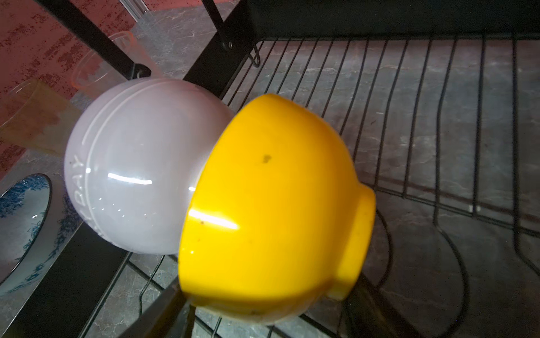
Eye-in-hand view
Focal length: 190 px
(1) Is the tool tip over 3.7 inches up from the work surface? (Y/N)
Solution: N
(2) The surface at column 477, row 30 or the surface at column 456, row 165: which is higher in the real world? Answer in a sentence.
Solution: Of the surface at column 477, row 30 and the surface at column 456, row 165, the surface at column 477, row 30 is higher.
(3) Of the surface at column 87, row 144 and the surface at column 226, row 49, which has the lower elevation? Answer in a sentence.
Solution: Of the surface at column 87, row 144 and the surface at column 226, row 49, the surface at column 226, row 49 is lower.
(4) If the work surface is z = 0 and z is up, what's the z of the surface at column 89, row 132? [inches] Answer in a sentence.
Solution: Relative to the work surface, the height of the surface at column 89, row 132 is 4.9 inches.
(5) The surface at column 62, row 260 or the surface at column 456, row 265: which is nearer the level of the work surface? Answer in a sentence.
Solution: Of the surface at column 62, row 260 and the surface at column 456, row 265, the surface at column 456, row 265 is lower.
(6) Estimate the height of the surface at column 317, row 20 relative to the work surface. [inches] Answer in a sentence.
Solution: The surface at column 317, row 20 is 1.5 inches above the work surface.
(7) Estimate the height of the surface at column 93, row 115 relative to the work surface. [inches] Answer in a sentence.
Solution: Measured up from the work surface, the surface at column 93, row 115 is at 5.0 inches.
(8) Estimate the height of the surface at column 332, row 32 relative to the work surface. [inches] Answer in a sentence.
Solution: Relative to the work surface, the height of the surface at column 332, row 32 is 1.0 inches.
